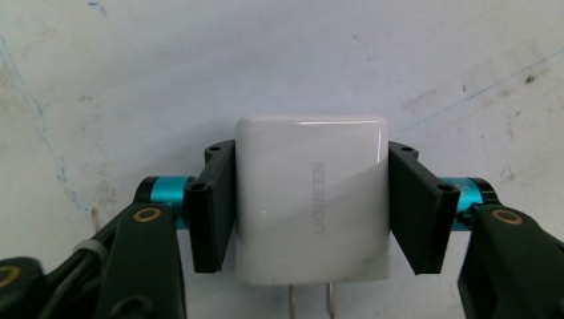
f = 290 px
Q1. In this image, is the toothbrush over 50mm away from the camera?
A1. not in the image

Q2. Find the depth of point (245, 152). Report lengths in millimeters. Digits only.
A2. 83

Q3. Determine the distance from point (297, 128) to point (232, 83). Report lengths in millimeters. Digits only.
A3. 41

Q4. Please report the distance between the lens and the white charger. Report lengths in millimeters. Digits only.
A4. 83

